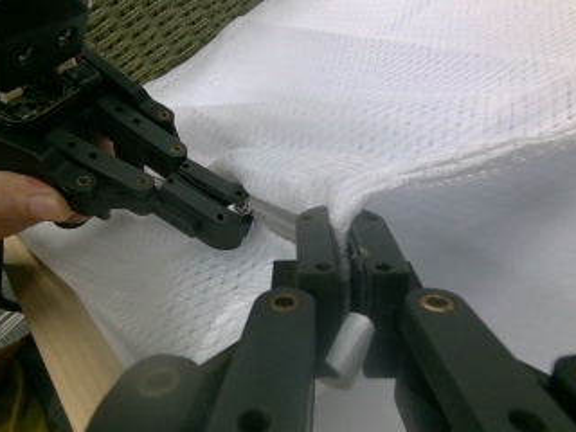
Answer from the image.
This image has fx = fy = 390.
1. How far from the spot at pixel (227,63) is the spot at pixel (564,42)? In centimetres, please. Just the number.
27.8
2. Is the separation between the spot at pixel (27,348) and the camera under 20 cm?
No.
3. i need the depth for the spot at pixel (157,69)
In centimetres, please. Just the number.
39.6
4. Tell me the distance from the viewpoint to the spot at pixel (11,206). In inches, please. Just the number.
6.9
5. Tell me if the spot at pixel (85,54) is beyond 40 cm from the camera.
No.
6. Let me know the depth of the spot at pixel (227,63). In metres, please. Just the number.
0.384
